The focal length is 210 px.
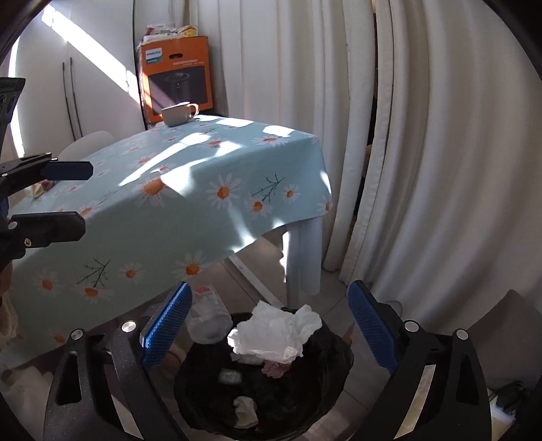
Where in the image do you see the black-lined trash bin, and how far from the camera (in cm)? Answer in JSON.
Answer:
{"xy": [325, 400], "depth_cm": 22.1}

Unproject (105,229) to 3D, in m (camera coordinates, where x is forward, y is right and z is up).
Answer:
(0.199, -0.196, -0.003)

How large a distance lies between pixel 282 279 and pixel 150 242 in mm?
828

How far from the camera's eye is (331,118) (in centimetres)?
59.4

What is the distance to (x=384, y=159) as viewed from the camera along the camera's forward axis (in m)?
0.526

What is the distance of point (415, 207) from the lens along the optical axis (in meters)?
0.507

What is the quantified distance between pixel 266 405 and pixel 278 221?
0.400 meters

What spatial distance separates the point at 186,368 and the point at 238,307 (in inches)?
24.46

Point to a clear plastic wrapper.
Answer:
[206,317]

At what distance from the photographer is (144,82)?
824mm

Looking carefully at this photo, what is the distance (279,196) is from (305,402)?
1.346 feet

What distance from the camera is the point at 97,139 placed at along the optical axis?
0.757 m

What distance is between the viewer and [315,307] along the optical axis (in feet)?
2.778

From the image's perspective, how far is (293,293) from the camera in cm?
64.8

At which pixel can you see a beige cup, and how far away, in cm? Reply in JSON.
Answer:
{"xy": [178, 113], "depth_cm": 54.7}

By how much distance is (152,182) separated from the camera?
231mm

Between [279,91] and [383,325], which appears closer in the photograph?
[383,325]

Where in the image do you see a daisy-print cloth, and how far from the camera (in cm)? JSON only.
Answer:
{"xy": [190, 176], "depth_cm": 24.9}

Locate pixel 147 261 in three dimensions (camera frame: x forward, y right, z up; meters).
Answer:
(0.259, -0.169, -0.049)

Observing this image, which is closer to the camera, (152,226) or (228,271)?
(152,226)

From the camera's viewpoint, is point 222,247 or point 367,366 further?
point 367,366

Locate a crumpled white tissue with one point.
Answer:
[276,333]
